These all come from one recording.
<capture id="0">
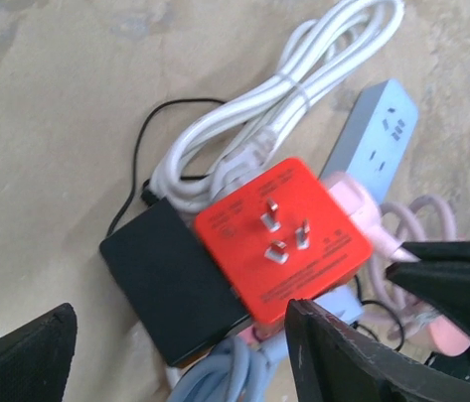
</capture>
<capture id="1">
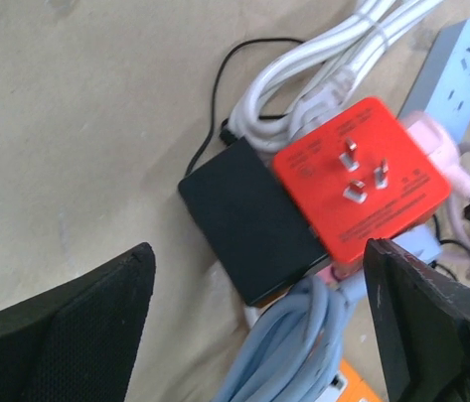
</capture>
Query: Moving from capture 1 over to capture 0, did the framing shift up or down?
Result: Up.
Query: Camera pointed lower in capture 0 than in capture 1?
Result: No.
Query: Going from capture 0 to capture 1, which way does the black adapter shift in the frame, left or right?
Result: Right.
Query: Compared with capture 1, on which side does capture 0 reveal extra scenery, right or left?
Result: Right.
